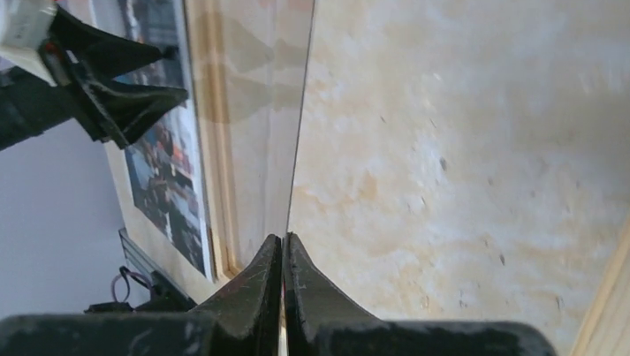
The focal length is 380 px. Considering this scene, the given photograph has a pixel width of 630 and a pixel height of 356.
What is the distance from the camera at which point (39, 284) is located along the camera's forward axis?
76.3 cm

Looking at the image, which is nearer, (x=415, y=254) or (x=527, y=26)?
(x=527, y=26)

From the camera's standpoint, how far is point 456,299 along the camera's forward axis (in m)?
0.23

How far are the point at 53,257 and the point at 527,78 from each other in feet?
2.99

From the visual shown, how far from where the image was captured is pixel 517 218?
187 mm

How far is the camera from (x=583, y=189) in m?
0.16

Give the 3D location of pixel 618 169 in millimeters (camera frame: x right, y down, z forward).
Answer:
(117, -3, 153)

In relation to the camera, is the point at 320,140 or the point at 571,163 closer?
the point at 571,163

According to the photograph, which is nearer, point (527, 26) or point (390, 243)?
point (527, 26)

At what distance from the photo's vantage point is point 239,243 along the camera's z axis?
41.2cm

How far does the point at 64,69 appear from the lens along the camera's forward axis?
295 mm

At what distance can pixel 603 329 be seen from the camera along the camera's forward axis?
0.17 metres

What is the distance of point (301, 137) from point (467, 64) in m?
0.13

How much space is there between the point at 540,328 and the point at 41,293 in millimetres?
920

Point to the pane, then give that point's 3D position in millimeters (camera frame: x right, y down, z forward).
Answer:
(272, 80), at (-34, -76, 301)

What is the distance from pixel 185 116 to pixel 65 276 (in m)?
0.62

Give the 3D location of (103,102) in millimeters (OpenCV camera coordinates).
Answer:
(-183, -66, 322)

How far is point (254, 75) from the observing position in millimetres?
315
